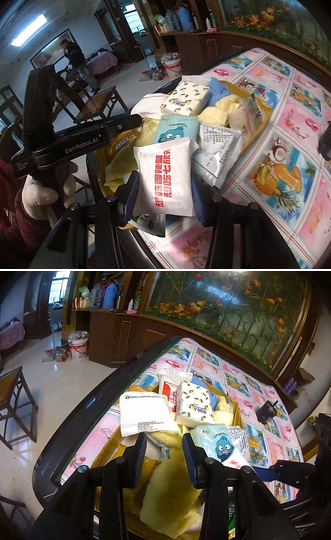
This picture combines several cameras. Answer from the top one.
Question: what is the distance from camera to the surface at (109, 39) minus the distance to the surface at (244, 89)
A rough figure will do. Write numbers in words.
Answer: Three hundred four centimetres

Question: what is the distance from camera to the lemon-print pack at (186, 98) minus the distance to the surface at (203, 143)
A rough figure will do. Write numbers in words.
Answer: Four centimetres

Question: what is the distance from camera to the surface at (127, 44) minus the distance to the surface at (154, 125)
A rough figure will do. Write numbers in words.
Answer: Two hundred fifty-seven centimetres

